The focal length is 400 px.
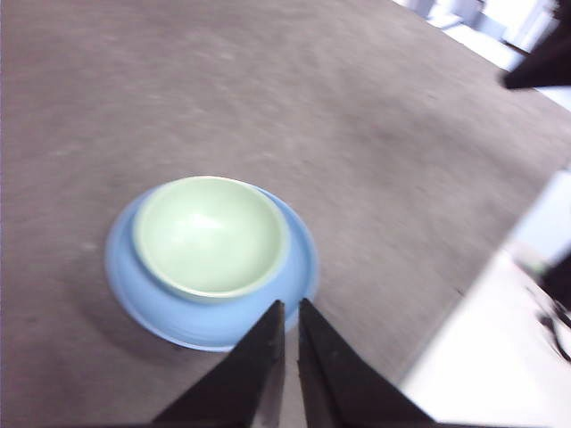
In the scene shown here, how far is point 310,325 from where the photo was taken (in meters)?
0.102

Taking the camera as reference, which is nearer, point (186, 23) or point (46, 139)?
point (46, 139)

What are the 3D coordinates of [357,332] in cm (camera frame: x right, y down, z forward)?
(6.6, 11.9, 40.9)

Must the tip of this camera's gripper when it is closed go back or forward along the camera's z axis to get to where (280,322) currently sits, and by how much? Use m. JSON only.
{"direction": "back", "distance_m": 0.017}

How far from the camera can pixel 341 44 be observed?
0.802 metres

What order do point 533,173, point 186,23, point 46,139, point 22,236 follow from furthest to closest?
point 186,23, point 533,173, point 46,139, point 22,236

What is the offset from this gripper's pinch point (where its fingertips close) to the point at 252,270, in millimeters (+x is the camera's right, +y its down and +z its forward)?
(-42, 27, 284)

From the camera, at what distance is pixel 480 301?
47.6cm

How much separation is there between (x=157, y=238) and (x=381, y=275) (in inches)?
9.69

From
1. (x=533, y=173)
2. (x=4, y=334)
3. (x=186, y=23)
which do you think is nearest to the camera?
(x=4, y=334)

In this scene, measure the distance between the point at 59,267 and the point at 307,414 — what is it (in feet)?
1.158

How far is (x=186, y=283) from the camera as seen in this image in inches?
15.38

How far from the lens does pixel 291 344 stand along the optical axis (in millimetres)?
386

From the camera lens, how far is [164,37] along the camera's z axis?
0.672 metres

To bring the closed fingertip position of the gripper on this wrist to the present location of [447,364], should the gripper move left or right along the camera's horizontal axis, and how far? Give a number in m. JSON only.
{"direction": "right", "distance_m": 0.157}

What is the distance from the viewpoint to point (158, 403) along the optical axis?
328 mm

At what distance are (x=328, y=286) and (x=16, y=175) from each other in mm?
354

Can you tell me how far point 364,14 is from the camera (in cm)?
91.8

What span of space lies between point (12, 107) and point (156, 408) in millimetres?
406

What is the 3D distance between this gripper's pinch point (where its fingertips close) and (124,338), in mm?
285

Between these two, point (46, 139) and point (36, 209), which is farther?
point (46, 139)

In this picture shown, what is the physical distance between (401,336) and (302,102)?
0.394 metres

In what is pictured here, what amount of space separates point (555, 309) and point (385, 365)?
0.827 ft

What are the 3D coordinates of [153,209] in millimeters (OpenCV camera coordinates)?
(-131, -5, 384)

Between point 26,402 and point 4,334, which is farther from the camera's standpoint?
point 4,334

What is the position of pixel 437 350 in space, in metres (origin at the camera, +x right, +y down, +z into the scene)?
(0.150, 0.142, 0.422)

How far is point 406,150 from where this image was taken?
62.8 cm
